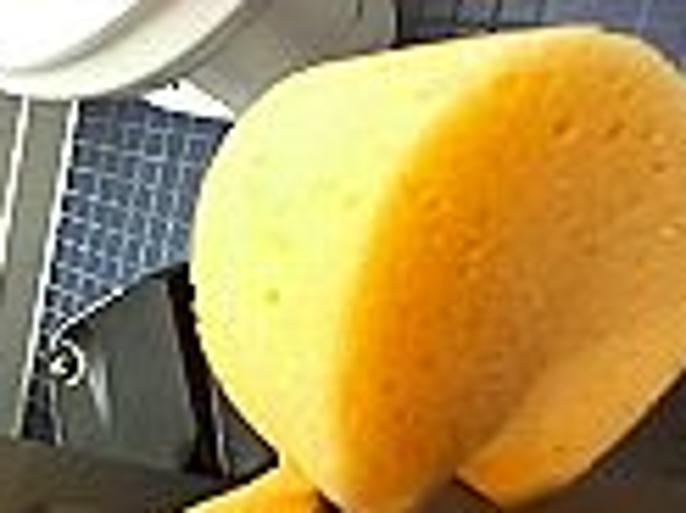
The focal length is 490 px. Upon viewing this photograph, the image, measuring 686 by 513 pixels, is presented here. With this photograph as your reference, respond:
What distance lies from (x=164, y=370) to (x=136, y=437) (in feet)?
0.290

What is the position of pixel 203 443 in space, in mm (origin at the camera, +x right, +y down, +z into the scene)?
(-146, 196, 495)

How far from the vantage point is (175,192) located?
881 mm

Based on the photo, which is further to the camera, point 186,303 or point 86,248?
point 86,248

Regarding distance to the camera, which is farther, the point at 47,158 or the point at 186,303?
the point at 47,158

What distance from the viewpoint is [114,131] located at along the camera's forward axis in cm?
94.6

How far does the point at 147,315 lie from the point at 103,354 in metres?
0.087

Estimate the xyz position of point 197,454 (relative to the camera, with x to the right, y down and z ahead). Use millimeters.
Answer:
(-152, 208, 494)

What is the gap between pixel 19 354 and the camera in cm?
100.8

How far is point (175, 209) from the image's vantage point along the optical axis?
2.890 ft

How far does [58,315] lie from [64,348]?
49.7cm

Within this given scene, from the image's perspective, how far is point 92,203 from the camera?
0.967 meters

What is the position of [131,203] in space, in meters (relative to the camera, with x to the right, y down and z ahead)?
(-0.419, -0.105, 0.924)

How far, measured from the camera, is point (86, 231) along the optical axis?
0.972m

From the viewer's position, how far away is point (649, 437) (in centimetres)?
35.6

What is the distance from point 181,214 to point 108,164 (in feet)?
0.732

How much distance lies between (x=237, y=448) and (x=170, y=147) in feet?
1.991

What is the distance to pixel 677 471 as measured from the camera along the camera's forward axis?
1.175 feet

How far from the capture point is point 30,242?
3.234ft

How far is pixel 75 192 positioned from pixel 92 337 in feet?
1.808
